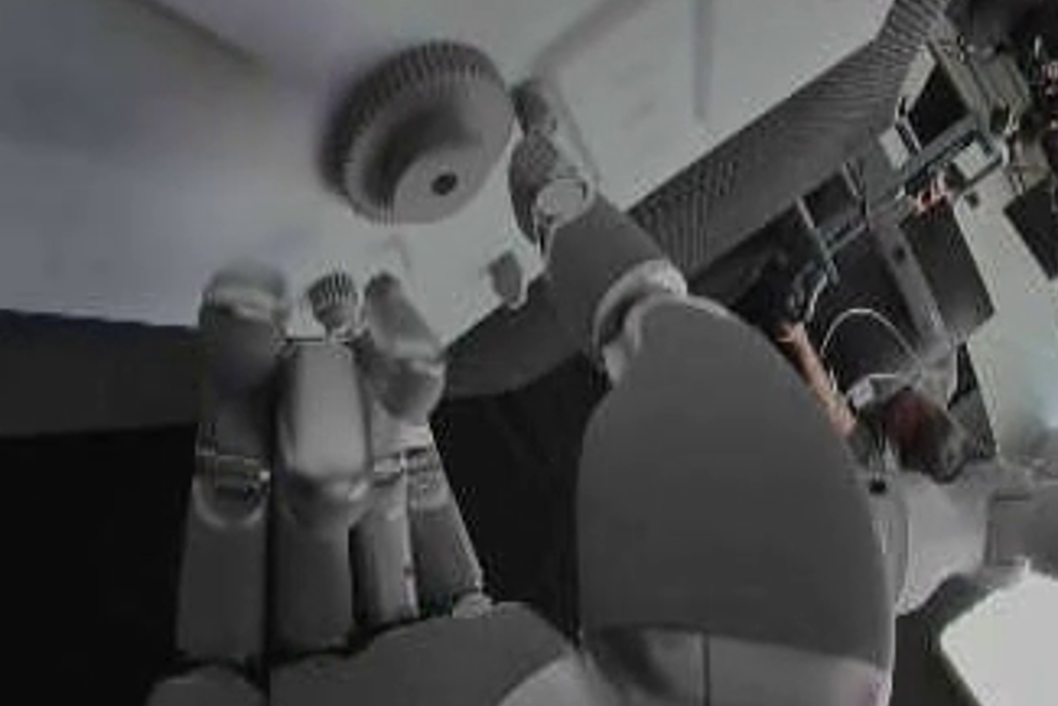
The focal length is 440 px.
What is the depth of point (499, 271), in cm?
25.6
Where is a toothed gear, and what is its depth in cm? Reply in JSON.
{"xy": [424, 128], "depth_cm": 11.8}
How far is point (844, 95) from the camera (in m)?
0.27
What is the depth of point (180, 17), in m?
0.07
